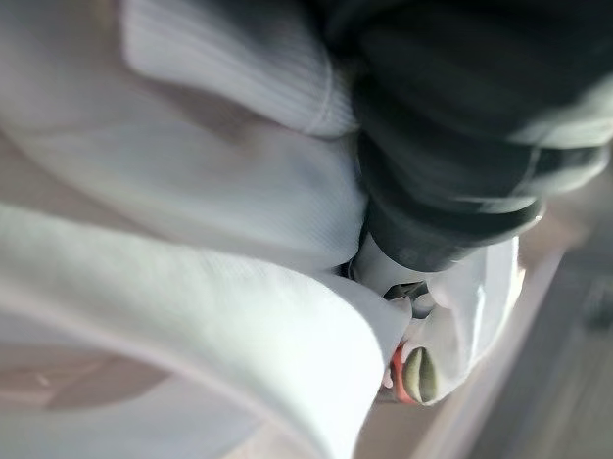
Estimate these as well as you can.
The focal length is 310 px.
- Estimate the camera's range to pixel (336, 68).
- Approx. 6.8 cm
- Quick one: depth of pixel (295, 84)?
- Approx. 6.7 cm
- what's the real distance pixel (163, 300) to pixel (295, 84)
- Approx. 6.2 cm
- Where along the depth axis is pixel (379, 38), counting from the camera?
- Approx. 6.0 cm
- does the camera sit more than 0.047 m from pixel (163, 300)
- Yes
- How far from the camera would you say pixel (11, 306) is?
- Approx. 7.6 cm
